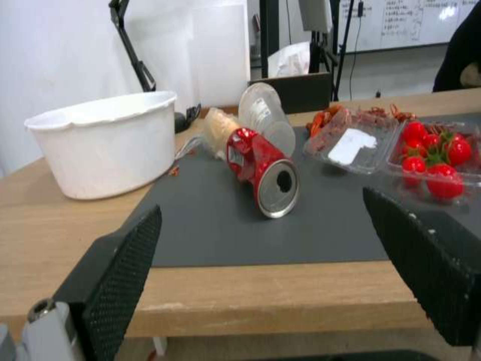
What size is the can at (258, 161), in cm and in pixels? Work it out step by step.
True size ≈ 13.3 cm
Edge pixels: (236, 130), (292, 208)
Size in pixels = √((292 - 236)² + (208 - 130)²) = 96 px
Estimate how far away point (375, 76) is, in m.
2.64
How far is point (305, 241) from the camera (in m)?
0.24
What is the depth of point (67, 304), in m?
0.07
